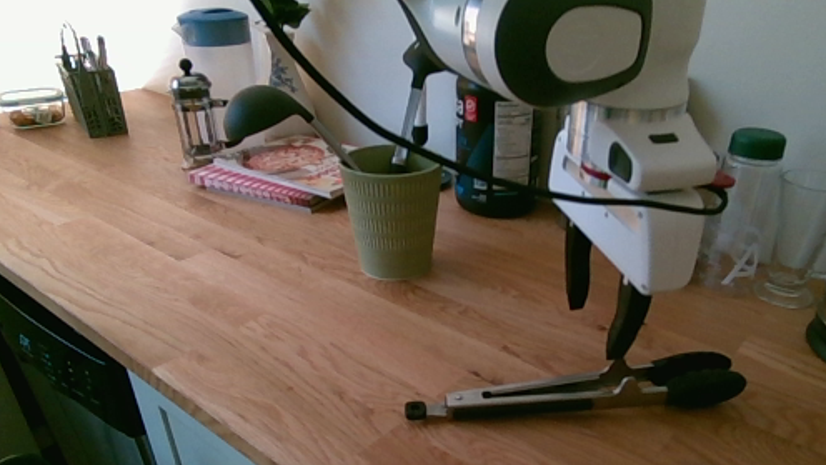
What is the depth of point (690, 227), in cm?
46.6
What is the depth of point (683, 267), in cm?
47.9
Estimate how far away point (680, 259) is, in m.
0.474
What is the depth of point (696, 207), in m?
0.463
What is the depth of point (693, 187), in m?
0.467
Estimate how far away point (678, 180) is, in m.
0.453
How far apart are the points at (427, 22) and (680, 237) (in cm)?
24.4
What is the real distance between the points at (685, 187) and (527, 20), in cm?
16.5
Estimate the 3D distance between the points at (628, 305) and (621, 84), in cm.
17.6
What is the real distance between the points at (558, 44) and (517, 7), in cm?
3.3
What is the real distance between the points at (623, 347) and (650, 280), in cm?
11.0
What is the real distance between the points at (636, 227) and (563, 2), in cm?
17.0
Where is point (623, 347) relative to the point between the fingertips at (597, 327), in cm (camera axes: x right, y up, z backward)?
1.4, -1.7, 4.4
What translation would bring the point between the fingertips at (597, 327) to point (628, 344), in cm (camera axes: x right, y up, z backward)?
1.8, -1.4, 4.6
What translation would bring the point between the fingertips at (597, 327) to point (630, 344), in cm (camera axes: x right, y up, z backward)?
2.0, -1.4, 4.5
